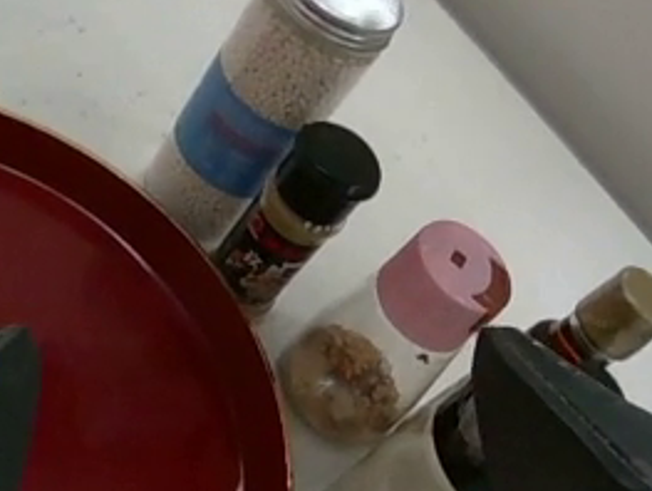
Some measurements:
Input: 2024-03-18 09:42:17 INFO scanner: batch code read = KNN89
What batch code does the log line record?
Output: KNN89
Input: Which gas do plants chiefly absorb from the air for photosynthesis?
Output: Carbon dioxide
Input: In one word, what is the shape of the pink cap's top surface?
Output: Round
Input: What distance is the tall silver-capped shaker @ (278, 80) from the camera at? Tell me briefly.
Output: 40.5 cm from the camera.
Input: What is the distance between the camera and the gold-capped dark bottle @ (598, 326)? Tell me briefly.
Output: Estimated at 37.8 cm.
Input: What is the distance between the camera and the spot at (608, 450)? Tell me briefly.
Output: The spot at (608, 450) sits about 9.6 cm away.
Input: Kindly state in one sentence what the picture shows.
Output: The picture shows a group of capped bottles and jars on a white surface next to a shiny, dark red object with a curved edge.
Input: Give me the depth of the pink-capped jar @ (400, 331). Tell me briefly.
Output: Maybe 40.7 cm.
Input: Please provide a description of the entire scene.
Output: Several capped containers stand in a row on a white surface, beside a large, glossy red object with a curved rim. The containers have caps of differing colours, and some hold visible granular or clumped contents. Dark parts, which appear to belong to the gripper, intrude at the left and lower right edges.
